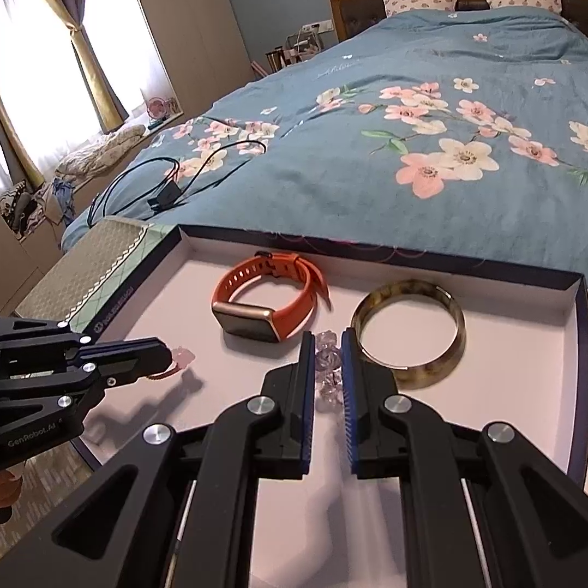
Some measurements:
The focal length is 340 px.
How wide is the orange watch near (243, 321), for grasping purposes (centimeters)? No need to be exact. I'd say 7 cm.
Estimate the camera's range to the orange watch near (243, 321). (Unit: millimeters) 187 mm or so.
